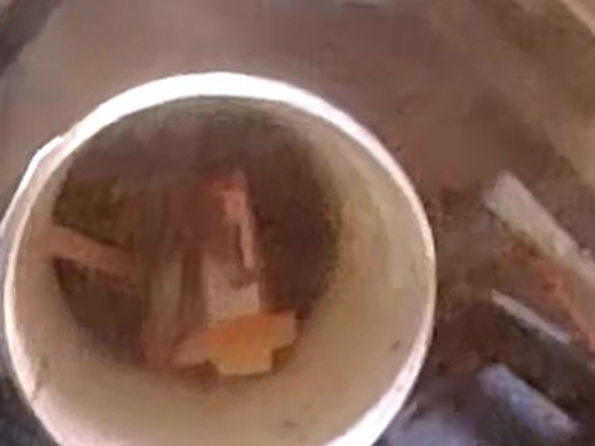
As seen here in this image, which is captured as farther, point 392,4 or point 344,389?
point 392,4

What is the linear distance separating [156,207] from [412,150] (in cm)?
24.5

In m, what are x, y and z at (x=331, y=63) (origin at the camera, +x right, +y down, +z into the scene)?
(0.031, -0.149, 1.271)

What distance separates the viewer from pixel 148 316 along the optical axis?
1.189 m

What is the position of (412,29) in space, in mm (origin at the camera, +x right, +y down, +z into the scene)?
(102, -173, 1232)

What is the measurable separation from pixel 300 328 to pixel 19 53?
1.232 ft

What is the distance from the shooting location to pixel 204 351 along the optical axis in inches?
46.51

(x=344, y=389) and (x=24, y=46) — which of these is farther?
(x=24, y=46)

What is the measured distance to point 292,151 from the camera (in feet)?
3.910

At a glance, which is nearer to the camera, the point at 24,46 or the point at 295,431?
the point at 295,431

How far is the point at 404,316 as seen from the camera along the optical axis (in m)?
0.988

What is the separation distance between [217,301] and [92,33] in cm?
30.6

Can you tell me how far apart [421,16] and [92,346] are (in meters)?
0.417

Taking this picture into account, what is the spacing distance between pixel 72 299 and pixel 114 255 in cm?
5.6

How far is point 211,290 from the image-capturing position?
118.1cm

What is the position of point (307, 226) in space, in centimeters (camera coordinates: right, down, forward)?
(0.8, 0.3, 118.3)

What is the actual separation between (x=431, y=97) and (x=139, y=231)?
0.295 meters

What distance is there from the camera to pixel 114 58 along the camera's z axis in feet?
4.284

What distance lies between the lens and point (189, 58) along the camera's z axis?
4.294 ft

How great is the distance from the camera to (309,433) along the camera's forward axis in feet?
3.341

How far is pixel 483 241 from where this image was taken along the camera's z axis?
1.271 meters
